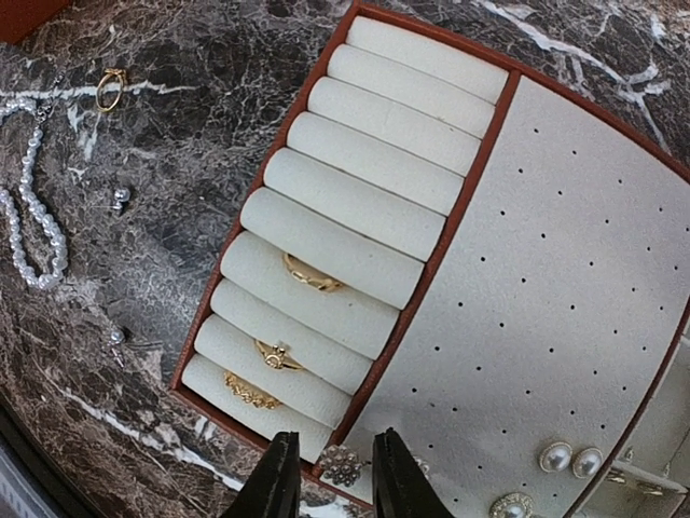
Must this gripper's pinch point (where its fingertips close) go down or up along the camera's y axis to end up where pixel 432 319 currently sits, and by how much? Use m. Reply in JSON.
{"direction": "up", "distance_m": 0.035}

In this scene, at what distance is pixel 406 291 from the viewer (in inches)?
4.04

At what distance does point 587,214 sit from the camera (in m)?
0.09

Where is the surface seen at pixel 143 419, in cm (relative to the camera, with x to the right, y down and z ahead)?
(-9.2, 7.7, 15.1)

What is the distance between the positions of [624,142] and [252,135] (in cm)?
13.6

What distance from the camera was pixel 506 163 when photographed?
9.9cm

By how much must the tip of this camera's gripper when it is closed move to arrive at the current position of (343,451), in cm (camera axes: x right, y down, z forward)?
(0.2, 0.7, 1.0)

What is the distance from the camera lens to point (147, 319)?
5.87 inches

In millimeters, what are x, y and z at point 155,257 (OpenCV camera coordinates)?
(-78, -1, 148)

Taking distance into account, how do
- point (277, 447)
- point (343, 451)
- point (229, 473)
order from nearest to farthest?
point (277, 447) < point (343, 451) < point (229, 473)

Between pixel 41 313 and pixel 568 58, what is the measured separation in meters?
0.29

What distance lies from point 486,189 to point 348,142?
0.143 ft

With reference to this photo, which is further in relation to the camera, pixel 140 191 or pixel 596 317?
pixel 140 191

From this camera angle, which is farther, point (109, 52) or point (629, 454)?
point (109, 52)

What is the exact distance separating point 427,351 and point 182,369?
0.08m

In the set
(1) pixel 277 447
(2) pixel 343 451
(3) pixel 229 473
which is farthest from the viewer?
(3) pixel 229 473

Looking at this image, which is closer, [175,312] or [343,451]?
[343,451]

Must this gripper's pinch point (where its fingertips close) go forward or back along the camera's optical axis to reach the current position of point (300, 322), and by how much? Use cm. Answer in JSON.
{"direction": "forward", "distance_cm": 1.8}

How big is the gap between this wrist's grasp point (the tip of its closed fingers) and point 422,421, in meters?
0.03

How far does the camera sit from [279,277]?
0.11 metres

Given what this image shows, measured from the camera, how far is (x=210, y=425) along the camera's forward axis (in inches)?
5.63

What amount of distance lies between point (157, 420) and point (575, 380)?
6.73 inches

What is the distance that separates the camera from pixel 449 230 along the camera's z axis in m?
0.10

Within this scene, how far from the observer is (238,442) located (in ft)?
0.46

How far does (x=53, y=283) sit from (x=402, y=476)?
0.19 m

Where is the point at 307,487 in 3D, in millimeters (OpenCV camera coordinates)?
(-11, 95, 134)

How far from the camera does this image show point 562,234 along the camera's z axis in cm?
9.5
